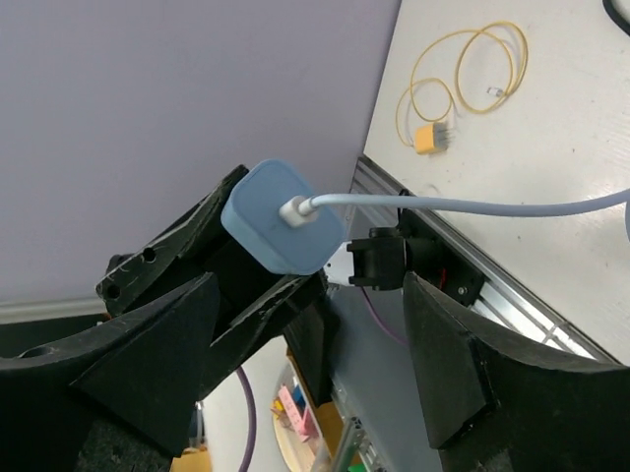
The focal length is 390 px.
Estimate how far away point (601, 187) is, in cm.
38.9
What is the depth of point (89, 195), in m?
0.650
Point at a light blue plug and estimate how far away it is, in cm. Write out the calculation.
Pixel: (285, 250)
Opposite edges: (241, 180), (324, 263)
Span in the image = sqrt((324 - 241)^2 + (263 - 180)^2) = 117 px
Real span ≈ 4.1 cm
Depth = focal length * real span / span in the image = 390 * 4.1 / 117 = 13.7 cm
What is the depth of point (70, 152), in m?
0.605
